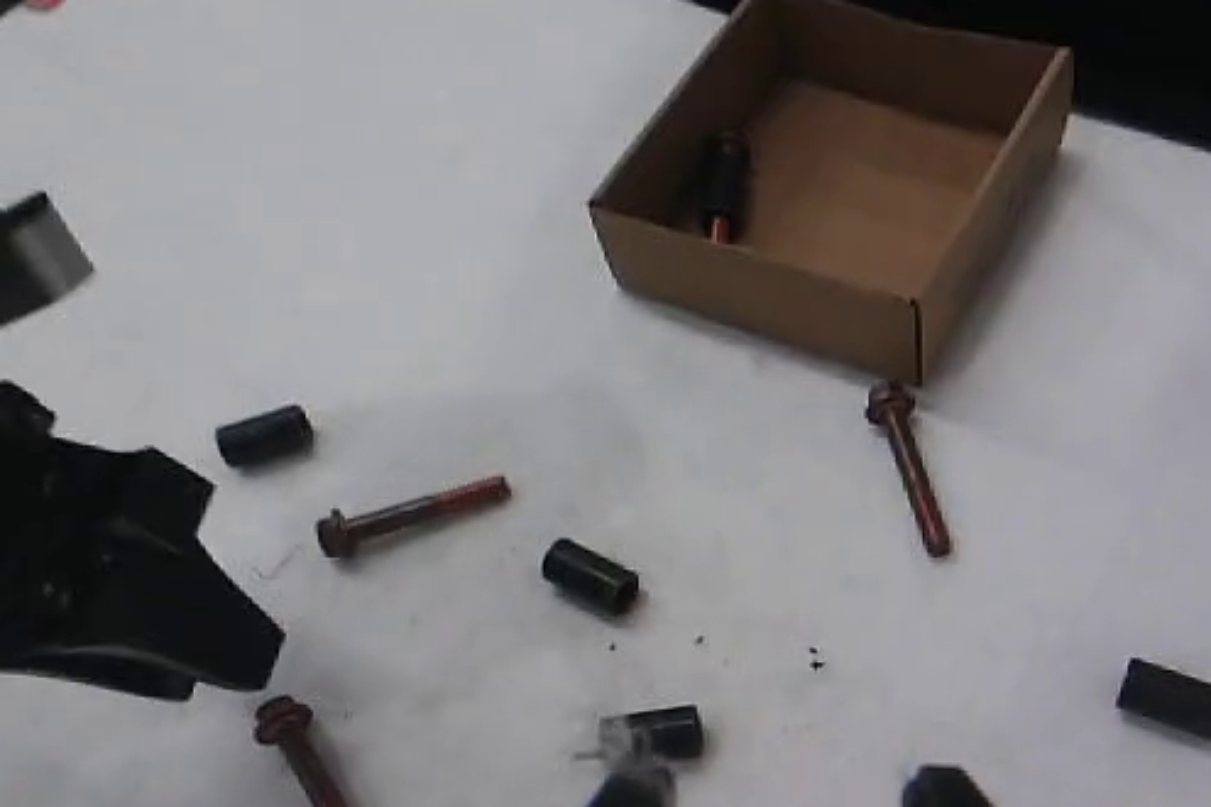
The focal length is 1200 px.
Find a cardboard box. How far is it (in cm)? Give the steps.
Pixel: (903, 140)
Endpoints: (660, 108), (1011, 224)
Apparent size = √((1011 − 660)² + (224 − 108)²) = 370 px
True size ≈ 16.0 cm
Distance from the camera = focal length × true size ÷ apparent size = 1200 × 16.0 ÷ 370 = 51.9 cm
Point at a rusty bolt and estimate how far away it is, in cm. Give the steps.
Pixel: (338, 531)
Endpoints: (318, 541), (497, 477)
Apparent size = √((497 − 318)² + (541 − 477)²) = 190 px
True size ≈ 7.3 cm
Distance from the camera = focal length × true size ÷ apparent size = 1200 × 7.3 ÷ 190 = 46.1 cm
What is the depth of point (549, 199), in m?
0.572
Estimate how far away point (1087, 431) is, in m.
0.471
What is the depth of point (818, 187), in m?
0.548
